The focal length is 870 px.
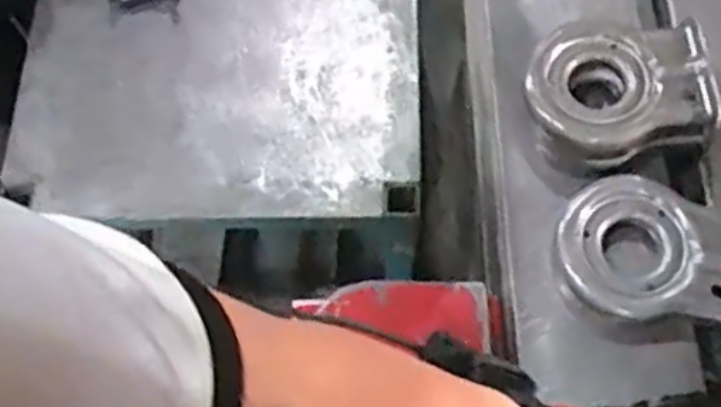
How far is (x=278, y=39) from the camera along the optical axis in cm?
110.4

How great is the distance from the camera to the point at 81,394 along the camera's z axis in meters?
0.265

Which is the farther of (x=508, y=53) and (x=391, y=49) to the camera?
(x=391, y=49)

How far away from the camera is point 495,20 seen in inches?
27.91

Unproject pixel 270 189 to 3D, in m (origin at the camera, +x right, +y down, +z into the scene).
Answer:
(-0.107, -0.016, 1.031)

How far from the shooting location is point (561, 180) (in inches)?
24.83

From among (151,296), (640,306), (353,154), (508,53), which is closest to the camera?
(151,296)

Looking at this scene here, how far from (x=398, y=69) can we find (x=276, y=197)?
23.0 cm

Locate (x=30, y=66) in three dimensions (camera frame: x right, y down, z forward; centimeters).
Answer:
(-42.4, -17.6, 110.7)

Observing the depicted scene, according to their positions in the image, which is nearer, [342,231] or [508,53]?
[508,53]

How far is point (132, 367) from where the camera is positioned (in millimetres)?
281

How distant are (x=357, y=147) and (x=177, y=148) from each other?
0.741ft

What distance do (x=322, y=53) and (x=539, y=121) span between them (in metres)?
0.547

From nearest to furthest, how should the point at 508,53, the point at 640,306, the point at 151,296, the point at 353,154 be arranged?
the point at 151,296 < the point at 640,306 < the point at 508,53 < the point at 353,154

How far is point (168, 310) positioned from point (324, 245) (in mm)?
777

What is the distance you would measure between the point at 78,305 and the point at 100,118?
2.823 ft

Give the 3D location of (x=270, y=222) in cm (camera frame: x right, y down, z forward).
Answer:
(-10.7, 2.3, 104.1)

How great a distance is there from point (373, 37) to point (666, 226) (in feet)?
2.040

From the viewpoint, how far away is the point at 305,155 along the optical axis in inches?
41.00

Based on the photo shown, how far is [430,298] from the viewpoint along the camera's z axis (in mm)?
567

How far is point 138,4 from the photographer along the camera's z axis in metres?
1.125

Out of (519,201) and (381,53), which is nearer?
(519,201)

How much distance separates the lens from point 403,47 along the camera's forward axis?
111.4cm
